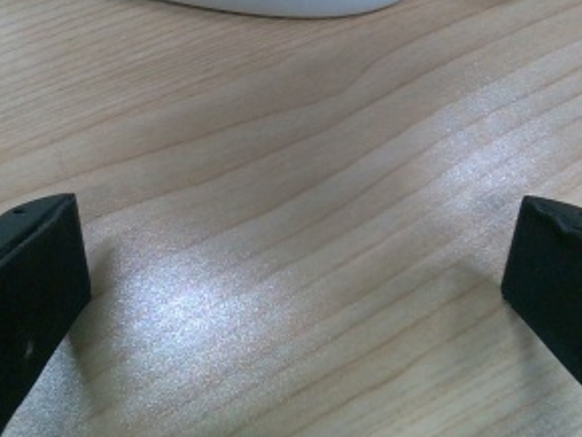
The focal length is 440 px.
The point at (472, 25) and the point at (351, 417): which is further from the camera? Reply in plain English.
The point at (472, 25) is deeper.

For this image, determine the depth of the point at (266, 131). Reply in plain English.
It's roughly 114 millimetres from the lens.

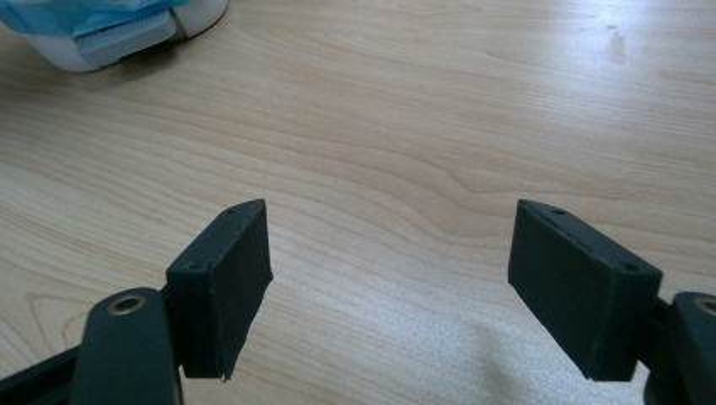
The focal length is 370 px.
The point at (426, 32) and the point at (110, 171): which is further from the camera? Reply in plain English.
The point at (426, 32) is deeper.

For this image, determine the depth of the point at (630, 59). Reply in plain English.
It's roughly 206 millimetres from the lens.

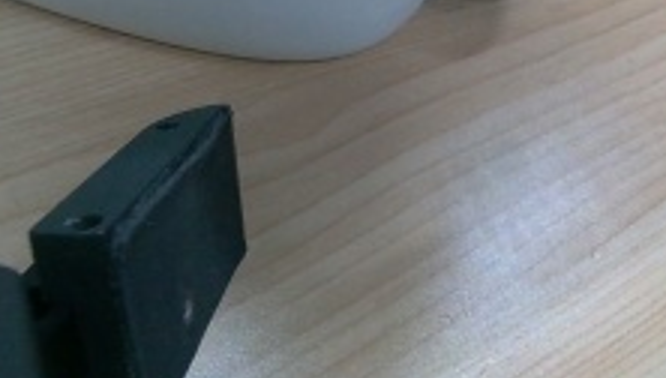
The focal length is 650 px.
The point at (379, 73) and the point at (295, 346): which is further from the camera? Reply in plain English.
The point at (379, 73) is deeper.

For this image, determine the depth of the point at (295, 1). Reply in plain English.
It's roughly 175 millimetres from the lens.

